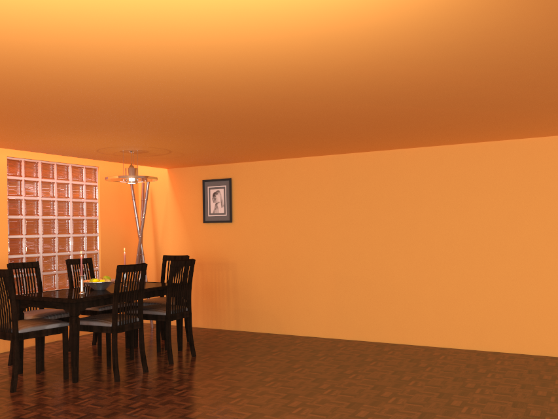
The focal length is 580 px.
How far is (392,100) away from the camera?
316 cm

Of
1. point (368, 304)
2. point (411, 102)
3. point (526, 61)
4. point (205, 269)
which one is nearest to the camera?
point (526, 61)

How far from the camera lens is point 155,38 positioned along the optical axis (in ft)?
6.78

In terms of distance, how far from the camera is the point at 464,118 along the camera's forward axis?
3.73 m

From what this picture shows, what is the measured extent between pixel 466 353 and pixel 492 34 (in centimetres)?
323

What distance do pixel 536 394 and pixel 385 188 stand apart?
7.27 ft

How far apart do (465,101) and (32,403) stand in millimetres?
3093

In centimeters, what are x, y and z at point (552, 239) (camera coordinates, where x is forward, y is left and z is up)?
(452, -213, -24)

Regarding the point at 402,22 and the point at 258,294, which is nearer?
the point at 402,22

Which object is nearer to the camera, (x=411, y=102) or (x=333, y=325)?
(x=411, y=102)

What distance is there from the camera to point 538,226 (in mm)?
4574

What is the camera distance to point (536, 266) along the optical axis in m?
4.57

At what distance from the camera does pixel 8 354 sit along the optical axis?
4927 millimetres

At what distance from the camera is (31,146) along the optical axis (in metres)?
4.55

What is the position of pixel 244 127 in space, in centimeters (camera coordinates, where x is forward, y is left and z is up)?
(389, 23, 55)

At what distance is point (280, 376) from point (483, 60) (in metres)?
2.54

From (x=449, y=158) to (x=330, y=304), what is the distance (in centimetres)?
171

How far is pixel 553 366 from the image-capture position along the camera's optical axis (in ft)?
13.7

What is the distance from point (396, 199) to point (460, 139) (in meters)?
0.81

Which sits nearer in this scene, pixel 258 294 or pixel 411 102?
pixel 411 102

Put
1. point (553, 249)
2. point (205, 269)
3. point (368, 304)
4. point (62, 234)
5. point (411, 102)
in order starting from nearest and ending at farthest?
point (411, 102) < point (553, 249) < point (368, 304) < point (62, 234) < point (205, 269)

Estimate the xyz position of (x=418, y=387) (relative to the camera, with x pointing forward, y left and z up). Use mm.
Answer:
(3689, -895, -1139)

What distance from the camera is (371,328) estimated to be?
522cm
